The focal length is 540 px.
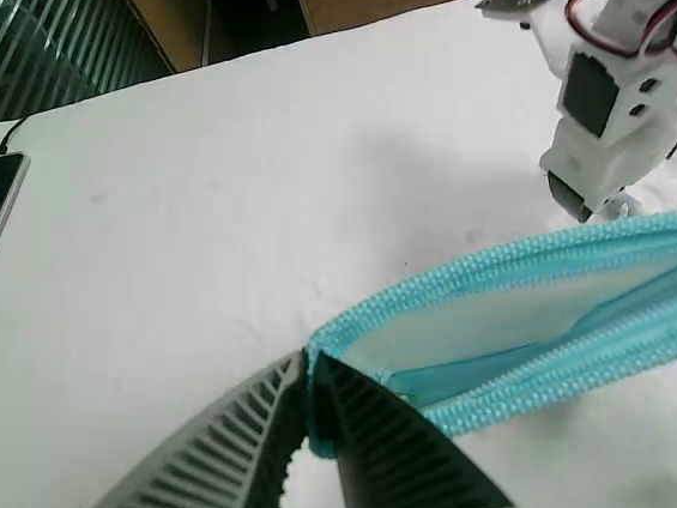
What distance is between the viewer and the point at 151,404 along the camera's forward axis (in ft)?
1.19

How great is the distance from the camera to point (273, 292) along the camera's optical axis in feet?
1.27

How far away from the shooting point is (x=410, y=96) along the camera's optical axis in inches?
17.91

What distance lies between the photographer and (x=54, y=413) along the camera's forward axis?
377 millimetres

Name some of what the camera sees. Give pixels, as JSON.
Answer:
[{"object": "pouch", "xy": [530, 312]}]

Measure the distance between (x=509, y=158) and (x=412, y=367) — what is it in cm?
27.2

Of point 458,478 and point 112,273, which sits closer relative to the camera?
point 458,478

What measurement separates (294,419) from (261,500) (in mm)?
23

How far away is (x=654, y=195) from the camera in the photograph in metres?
0.36

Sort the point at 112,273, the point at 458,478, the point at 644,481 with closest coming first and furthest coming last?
the point at 458,478, the point at 644,481, the point at 112,273

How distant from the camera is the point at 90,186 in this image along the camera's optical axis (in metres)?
0.49

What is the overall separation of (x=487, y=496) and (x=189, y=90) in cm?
51.3

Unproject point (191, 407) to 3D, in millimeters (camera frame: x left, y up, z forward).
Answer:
(96, -100, 356)

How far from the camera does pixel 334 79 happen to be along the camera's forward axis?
0.49 metres

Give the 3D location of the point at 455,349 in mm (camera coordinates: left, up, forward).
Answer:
(-36, -29, 168)

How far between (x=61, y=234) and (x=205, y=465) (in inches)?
17.12

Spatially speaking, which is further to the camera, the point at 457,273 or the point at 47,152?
the point at 47,152

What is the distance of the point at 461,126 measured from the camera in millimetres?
424
